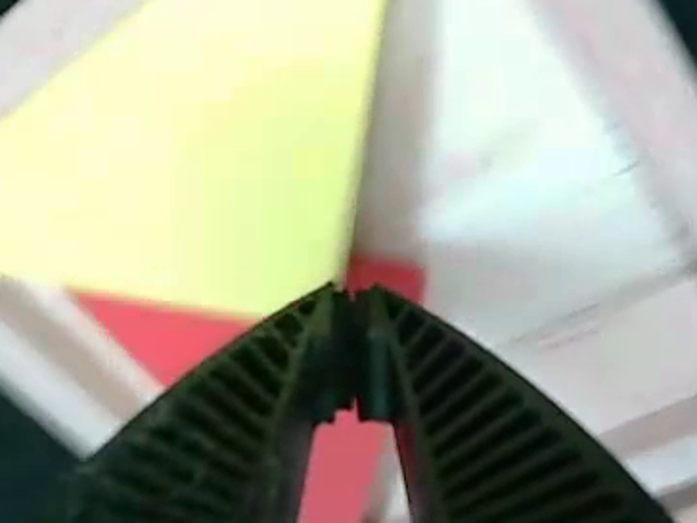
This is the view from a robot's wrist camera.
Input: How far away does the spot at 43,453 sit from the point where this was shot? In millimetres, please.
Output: Depth: 172 mm.
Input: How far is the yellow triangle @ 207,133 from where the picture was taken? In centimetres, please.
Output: I'd estimate 11.9 cm.
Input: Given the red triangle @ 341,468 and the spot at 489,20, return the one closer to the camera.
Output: That's the spot at 489,20.
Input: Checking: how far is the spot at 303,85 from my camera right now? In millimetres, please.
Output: That's 113 mm.
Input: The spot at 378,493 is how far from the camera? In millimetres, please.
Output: About 163 mm from the camera.
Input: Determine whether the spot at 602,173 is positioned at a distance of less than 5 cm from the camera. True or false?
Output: False.
